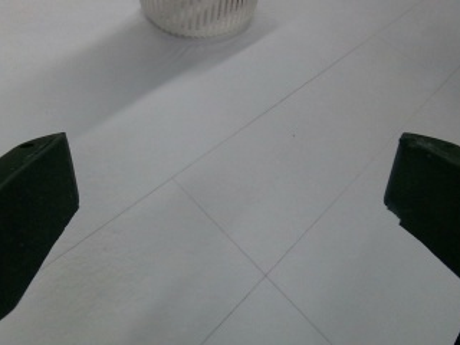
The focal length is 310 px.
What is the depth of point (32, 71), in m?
0.26
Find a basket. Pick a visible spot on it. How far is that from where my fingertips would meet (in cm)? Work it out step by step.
Where the fingertips would meet: pixel (225, 159), depth ≈ 10.8 cm
Basket: pixel (199, 16), depth ≈ 28.8 cm
Forward = object depth - fingertip depth = 28.8 - 10.8 = 18.0 cm
Right of the fingertips ≈ -1.6 cm
Down from the fingertips ≈ -14.0 cm
Distance = √(forward² + right² + down²) = √(18.0² + (-1.6)² + (-14.0)²) = 22.9 cm
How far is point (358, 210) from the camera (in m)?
0.23
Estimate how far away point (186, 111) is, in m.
0.26
